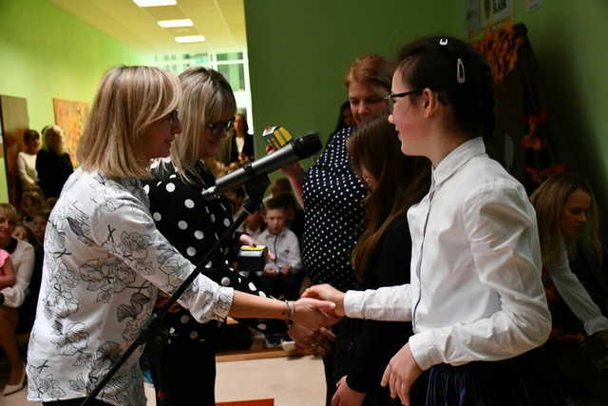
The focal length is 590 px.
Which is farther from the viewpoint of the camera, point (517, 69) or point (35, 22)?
point (35, 22)

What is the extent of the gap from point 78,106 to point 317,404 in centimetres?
712

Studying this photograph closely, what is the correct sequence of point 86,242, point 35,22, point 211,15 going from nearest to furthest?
point 86,242 → point 35,22 → point 211,15

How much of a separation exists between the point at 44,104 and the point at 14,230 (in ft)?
13.0

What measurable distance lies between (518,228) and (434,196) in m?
0.21

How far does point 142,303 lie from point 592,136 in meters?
1.82

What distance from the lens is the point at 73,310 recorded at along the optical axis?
1244mm

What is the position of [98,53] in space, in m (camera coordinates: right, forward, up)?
(-3.38, 9.77, 2.45)

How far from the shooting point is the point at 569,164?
2.36 m

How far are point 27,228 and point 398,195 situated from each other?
11.4 feet

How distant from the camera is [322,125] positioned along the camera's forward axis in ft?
13.5

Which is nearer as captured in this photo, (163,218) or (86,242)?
(86,242)

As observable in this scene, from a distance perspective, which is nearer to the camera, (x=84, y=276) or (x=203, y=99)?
(x=84, y=276)

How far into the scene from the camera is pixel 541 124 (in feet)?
7.98

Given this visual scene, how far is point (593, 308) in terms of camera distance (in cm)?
211

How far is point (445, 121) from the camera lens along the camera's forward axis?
112cm

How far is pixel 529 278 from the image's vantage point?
0.98 metres

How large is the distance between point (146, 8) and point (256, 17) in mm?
4624

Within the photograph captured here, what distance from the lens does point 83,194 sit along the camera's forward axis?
1244 millimetres

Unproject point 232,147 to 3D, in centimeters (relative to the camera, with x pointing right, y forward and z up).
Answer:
(-64, 527, 49)

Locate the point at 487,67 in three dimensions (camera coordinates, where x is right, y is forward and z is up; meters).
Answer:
(0.36, 1.15, 0.26)

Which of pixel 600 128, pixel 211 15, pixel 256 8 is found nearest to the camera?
pixel 600 128

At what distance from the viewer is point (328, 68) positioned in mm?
4094
